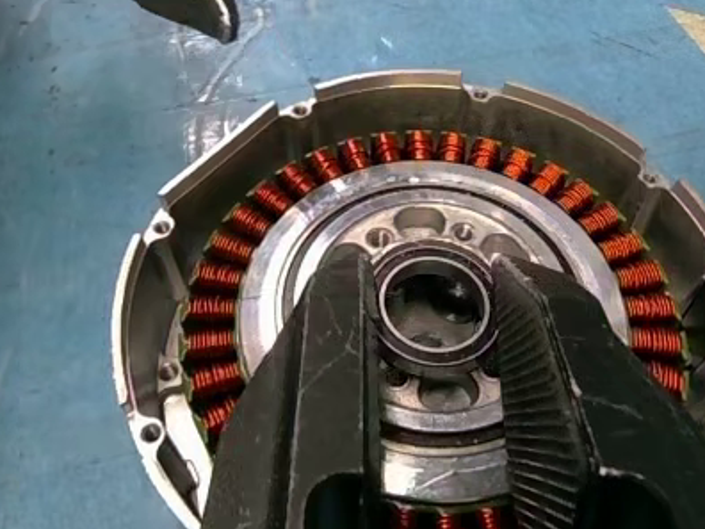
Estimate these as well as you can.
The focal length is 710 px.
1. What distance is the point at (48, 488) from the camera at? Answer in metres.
0.126 metres
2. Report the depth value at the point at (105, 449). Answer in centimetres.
12.9 centimetres
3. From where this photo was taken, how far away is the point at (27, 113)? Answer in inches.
7.0 inches
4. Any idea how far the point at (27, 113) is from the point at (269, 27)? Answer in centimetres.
6.9 centimetres
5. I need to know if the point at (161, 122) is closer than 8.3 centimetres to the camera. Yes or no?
No
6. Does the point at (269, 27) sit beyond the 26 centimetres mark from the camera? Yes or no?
No
